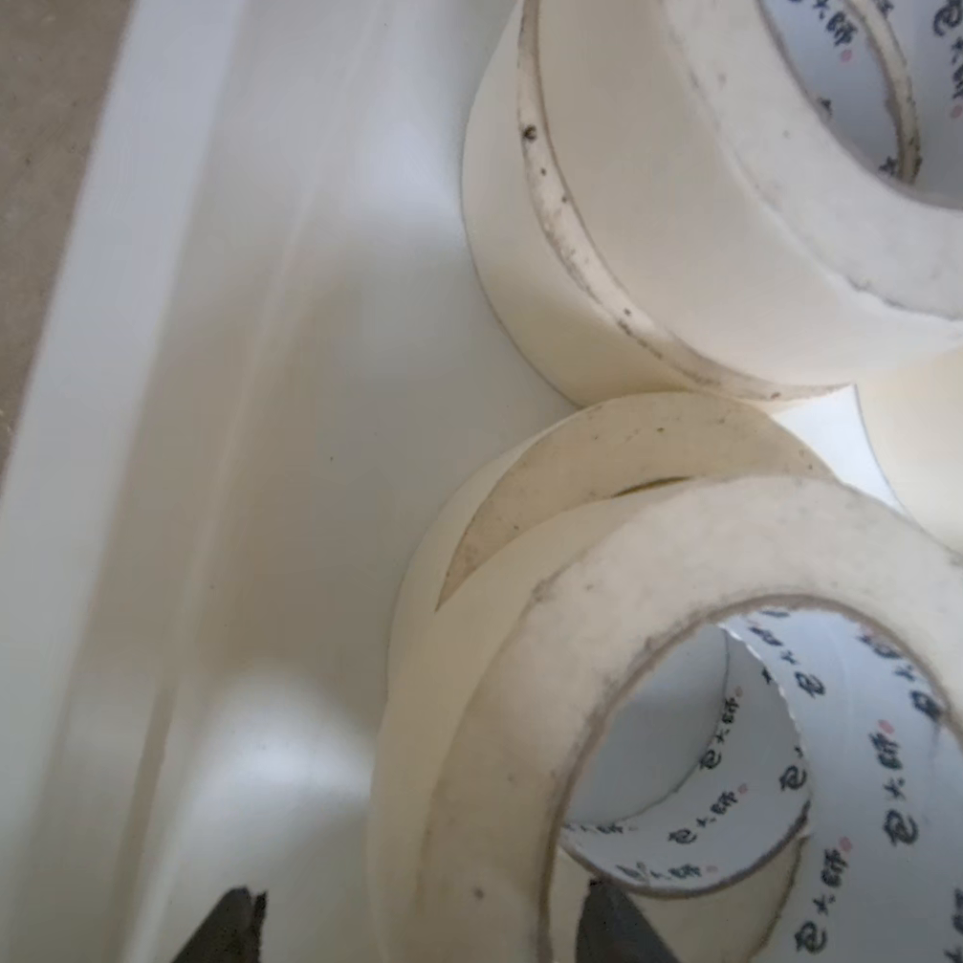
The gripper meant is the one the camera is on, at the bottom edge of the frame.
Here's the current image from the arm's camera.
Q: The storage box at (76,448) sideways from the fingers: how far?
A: left 3.2 cm
